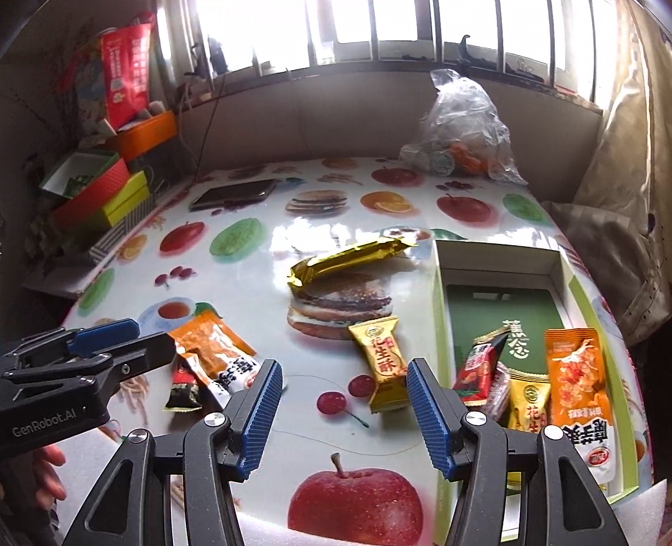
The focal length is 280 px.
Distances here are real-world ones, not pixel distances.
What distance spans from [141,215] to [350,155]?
50.9cm

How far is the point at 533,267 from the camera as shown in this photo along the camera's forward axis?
24.0 centimetres

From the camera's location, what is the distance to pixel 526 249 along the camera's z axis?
0.757 ft

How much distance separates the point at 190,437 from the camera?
0.064 metres

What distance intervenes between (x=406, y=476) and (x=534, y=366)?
13.3 centimetres

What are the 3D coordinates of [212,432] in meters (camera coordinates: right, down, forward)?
(-0.038, 0.047, 0.067)

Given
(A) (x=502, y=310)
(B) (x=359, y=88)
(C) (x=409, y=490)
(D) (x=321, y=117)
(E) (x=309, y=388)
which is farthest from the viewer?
(D) (x=321, y=117)

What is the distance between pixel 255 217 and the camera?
0.405m

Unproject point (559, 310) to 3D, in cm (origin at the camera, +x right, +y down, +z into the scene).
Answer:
(21.9, 3.3, 20.4)

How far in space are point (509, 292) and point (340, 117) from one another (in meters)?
0.521

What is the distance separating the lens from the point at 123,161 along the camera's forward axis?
449 millimetres

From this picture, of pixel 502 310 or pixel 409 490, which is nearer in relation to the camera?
pixel 409 490

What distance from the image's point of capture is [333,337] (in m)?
0.224

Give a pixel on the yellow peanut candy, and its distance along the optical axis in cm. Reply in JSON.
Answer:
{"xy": [383, 359], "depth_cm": 18.0}

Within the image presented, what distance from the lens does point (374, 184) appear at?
44.9 centimetres

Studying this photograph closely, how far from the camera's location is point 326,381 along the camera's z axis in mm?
194

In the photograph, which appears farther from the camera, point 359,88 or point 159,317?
point 359,88

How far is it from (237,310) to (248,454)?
208 mm
